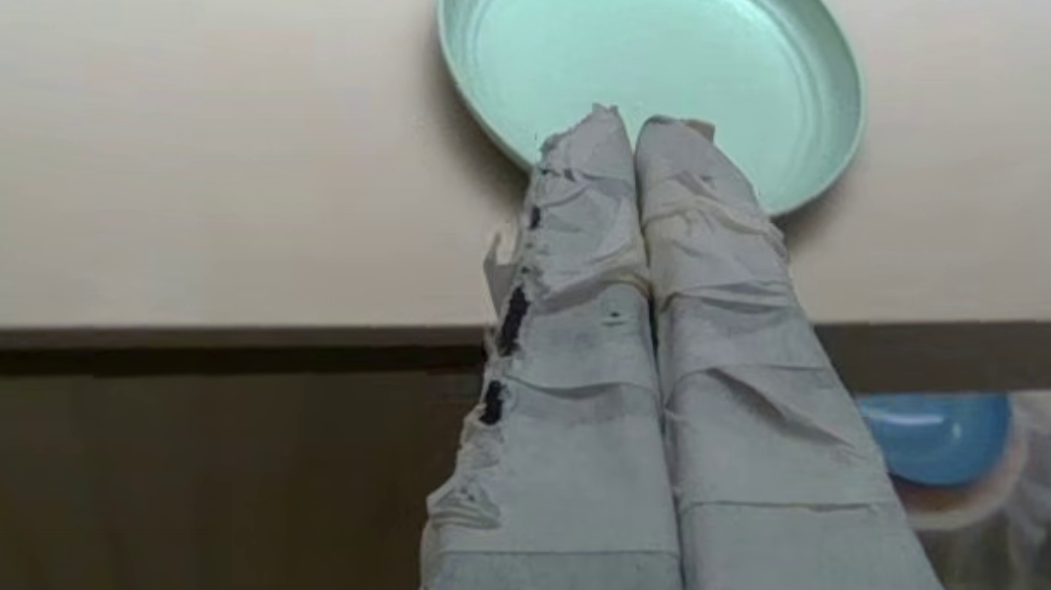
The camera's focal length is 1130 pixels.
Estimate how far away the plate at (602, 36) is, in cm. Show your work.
True size ≈ 19.6 cm
Edges: (436, 7), (862, 83)
Size in the image = √((862 - 436)² + (83 - 7)²) = 433 px
Depth = focal length × true size / size in the image = 1130 × 19.6 / 433 = 51.2 cm
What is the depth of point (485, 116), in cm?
44.6
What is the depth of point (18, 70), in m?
0.440
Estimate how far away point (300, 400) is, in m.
0.444
